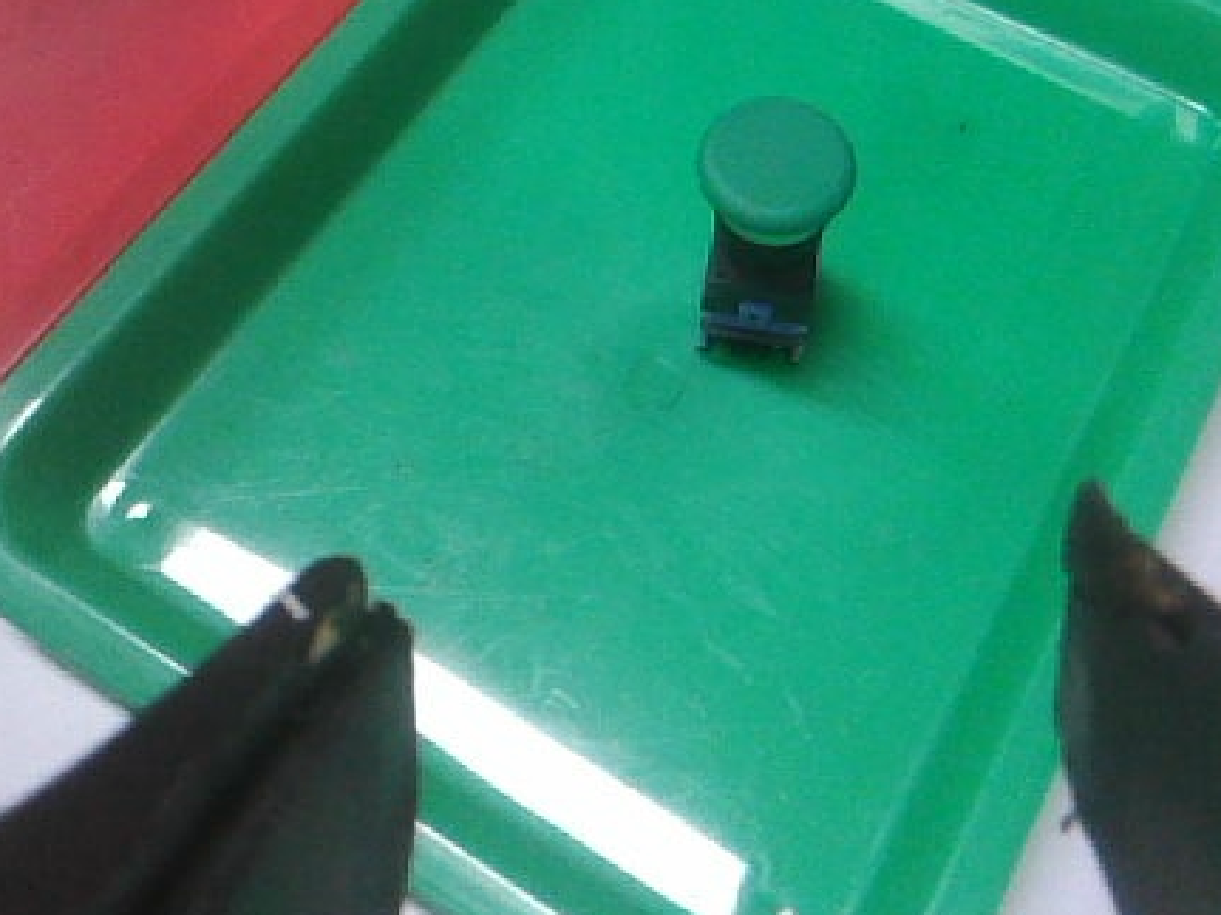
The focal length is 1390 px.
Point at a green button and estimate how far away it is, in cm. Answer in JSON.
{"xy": [774, 160], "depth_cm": 32.7}
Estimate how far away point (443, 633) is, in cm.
34.2
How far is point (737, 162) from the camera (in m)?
0.326
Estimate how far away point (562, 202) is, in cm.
40.7
